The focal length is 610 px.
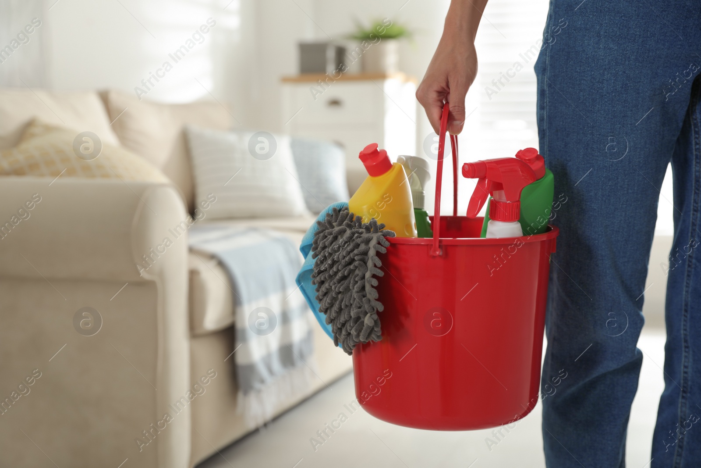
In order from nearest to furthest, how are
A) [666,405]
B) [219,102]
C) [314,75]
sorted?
[666,405], [219,102], [314,75]

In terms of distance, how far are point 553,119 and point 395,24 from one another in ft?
7.63

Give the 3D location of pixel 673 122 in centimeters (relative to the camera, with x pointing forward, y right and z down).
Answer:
(67, 36, -12)

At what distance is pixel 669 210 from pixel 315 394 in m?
1.85

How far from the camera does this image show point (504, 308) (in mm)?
632

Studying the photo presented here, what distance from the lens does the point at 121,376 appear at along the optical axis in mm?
1105

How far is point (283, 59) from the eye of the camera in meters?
3.20

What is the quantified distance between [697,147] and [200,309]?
0.86 meters

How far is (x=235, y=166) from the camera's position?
188 centimetres

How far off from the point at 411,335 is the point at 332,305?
9 centimetres

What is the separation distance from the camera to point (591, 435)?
0.73 meters

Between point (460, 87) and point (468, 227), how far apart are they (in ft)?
0.70

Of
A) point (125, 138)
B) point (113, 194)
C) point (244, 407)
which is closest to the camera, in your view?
point (113, 194)

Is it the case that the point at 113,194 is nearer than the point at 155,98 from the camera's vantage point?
Yes

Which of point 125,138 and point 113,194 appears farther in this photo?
point 125,138

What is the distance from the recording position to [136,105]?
187 centimetres

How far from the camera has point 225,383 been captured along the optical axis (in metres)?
1.27

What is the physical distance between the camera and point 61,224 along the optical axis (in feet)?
3.42

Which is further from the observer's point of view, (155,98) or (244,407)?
(155,98)

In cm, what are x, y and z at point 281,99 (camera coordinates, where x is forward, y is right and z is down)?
(306, -34, -68)

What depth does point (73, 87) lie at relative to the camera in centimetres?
202

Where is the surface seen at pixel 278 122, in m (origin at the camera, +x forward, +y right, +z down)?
(3.16, -0.37, -0.58)

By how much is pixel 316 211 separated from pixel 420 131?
3.92 feet
